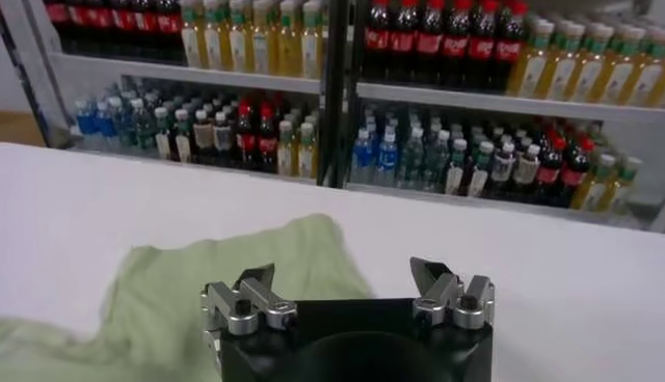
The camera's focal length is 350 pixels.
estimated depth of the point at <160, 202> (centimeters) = 34
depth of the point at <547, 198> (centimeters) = 110
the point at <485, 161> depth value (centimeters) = 107
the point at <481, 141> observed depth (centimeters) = 109
